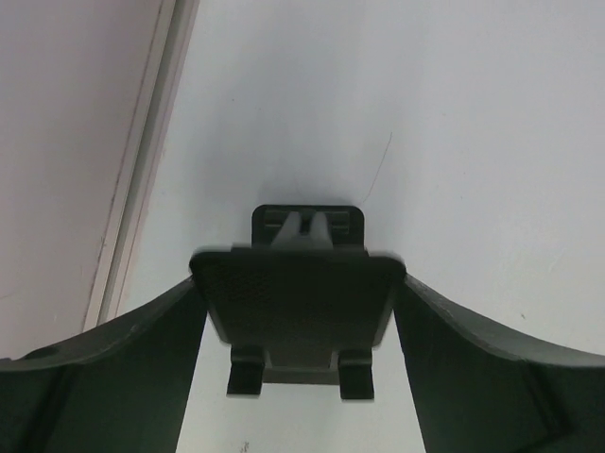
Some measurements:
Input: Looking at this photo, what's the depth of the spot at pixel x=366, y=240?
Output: Its depth is about 239mm.
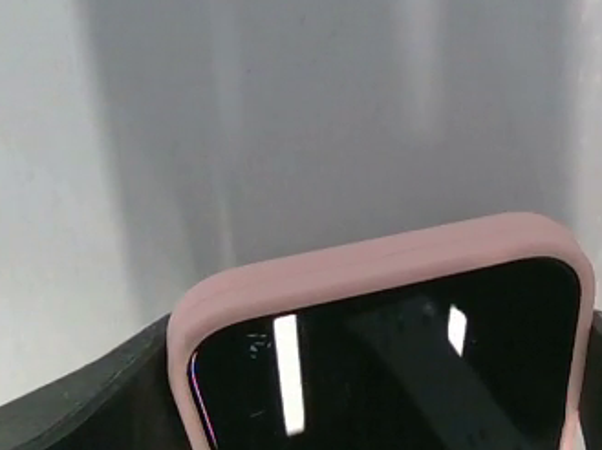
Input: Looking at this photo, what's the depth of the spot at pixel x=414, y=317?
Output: Its depth is about 121mm.
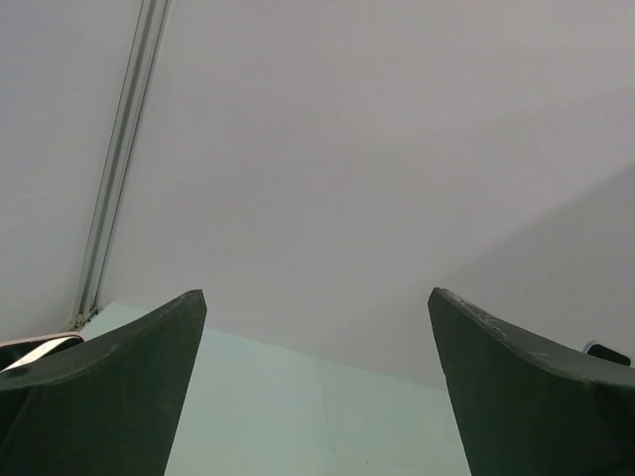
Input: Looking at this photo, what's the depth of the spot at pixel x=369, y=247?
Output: Its depth is about 756mm.
